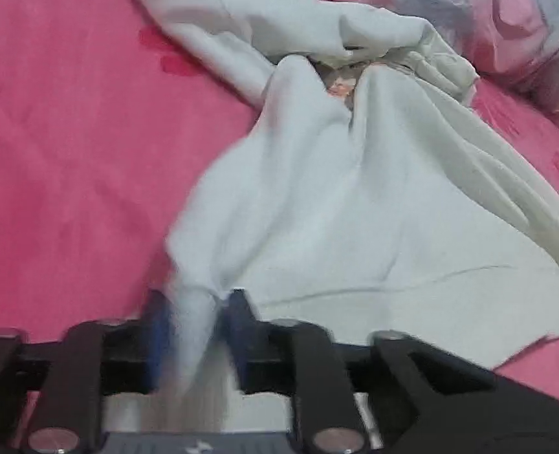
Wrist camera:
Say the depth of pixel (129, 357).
0.090 m
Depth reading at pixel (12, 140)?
0.190 m
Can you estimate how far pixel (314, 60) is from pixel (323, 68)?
0.012 m
